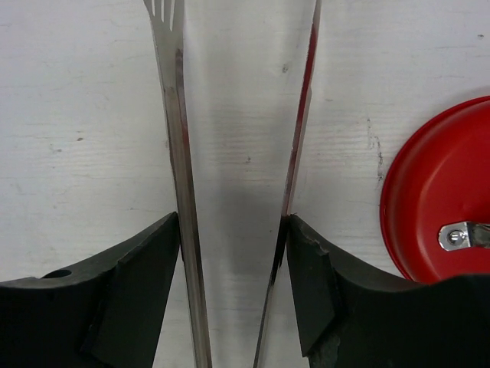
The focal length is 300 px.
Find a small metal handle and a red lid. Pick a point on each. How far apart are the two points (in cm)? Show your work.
Small metal handle: at (467, 234), depth ≈ 12.8 cm
Red lid: at (436, 187), depth ≈ 13.0 cm
Gap across the image ≈ 2.4 cm
Depth gap = 13.0 - 12.8 = 0.2 cm
Straight-line distance = √(gap across the image² + depth gap²) = √(2.4² + 0.2²) = 2.4 cm
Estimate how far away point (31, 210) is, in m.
0.184
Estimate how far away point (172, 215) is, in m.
0.141
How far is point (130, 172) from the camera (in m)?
0.173
